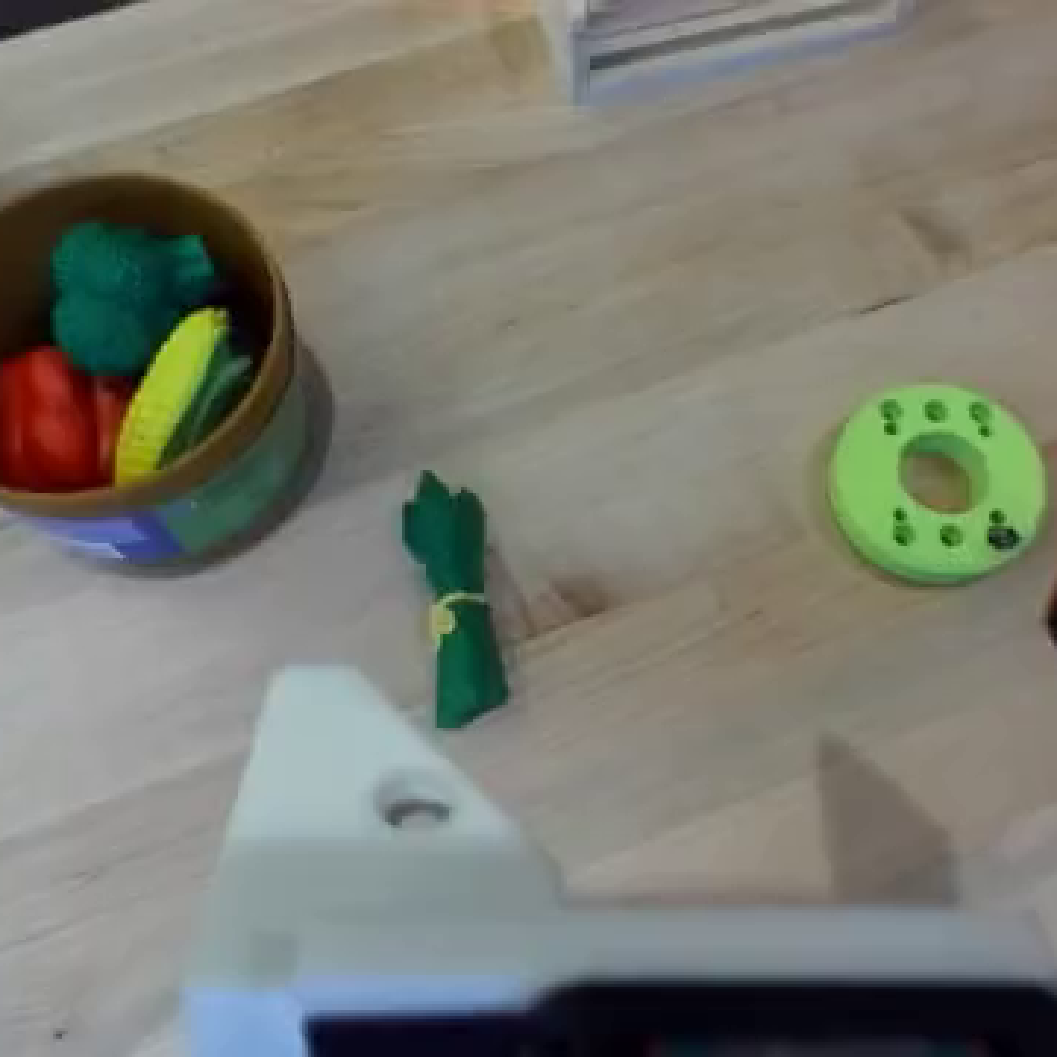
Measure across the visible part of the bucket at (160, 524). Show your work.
Real size ≈ 15.3 cm
Opposite edges: (19, 199), (200, 562)
Size in pixels = √((200 − 19)² + (562 − 199)²) = 406 px
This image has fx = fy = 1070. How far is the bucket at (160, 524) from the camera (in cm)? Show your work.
Distance from the camera = focal length × real size ÷ size in pixels = 1070 × 15.3 ÷ 406 = 40.3 cm
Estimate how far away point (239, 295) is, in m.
0.43
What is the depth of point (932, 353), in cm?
49.0
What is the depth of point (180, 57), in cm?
55.9
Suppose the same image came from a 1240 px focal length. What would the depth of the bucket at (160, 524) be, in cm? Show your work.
Distance from the camera = focal length × real size ÷ size in pixels = 1240 × 15.3 ÷ 406 = 46.7 cm
